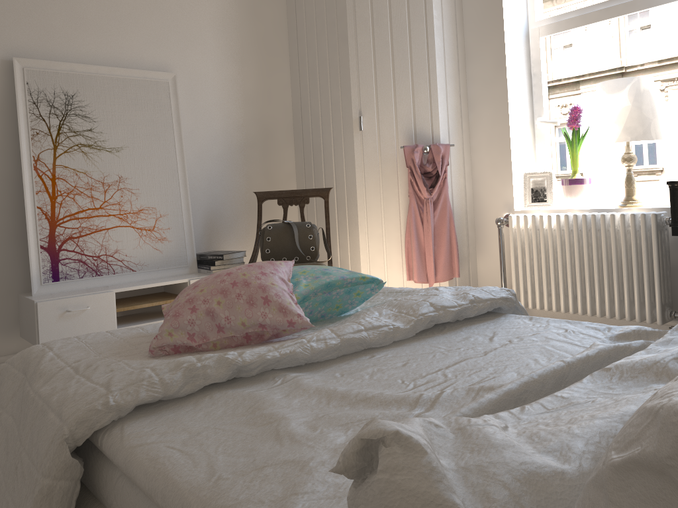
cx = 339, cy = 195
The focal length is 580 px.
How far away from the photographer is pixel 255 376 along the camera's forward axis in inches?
45.7

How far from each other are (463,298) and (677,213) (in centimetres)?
140

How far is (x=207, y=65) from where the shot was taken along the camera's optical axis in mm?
3580

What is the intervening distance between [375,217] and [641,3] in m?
1.85

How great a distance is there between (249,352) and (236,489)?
0.44 m

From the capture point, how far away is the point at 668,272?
2767 mm

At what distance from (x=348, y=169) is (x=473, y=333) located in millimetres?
2195

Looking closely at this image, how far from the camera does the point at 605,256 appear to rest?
9.42 ft

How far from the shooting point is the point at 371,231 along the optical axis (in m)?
3.51

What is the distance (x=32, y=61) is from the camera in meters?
2.91

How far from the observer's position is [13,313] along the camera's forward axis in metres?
2.85

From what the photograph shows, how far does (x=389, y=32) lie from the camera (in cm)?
350

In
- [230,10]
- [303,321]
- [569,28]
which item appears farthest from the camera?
[230,10]

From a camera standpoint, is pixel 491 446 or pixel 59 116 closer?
pixel 491 446

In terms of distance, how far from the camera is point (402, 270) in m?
3.50

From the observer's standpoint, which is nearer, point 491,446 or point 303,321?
point 491,446

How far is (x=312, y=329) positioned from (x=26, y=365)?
673 mm

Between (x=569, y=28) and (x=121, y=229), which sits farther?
(x=569, y=28)

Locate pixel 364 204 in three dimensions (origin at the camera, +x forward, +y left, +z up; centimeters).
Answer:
(352, -15, -5)

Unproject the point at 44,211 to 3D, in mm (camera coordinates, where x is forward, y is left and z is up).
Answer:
(2856, 1439, -82)

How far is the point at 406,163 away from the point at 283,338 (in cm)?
218

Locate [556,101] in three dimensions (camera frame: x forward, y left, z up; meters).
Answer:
(3.48, -1.30, 0.56)

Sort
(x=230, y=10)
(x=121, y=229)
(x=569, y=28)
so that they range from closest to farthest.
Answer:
(x=121, y=229) → (x=569, y=28) → (x=230, y=10)
